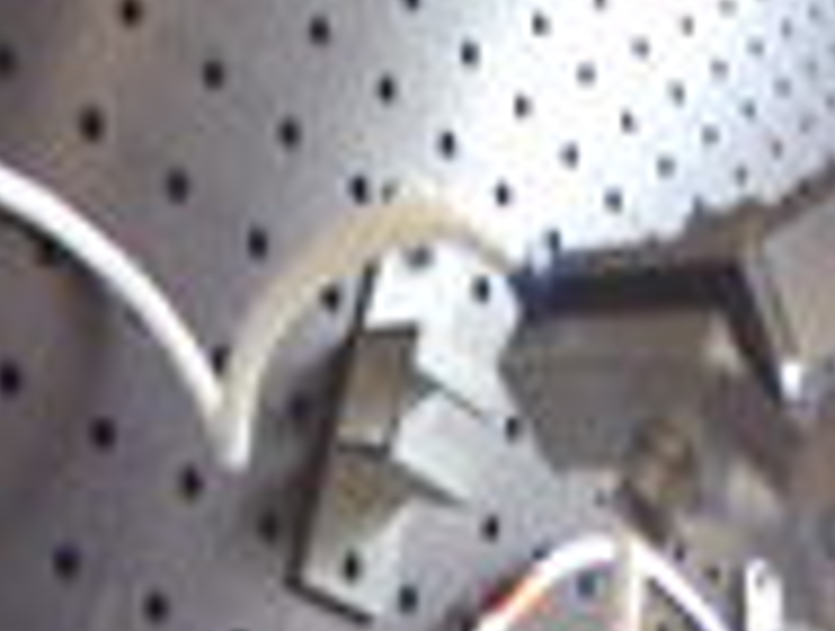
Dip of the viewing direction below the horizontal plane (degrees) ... 51°
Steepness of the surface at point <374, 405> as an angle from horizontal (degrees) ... 8°
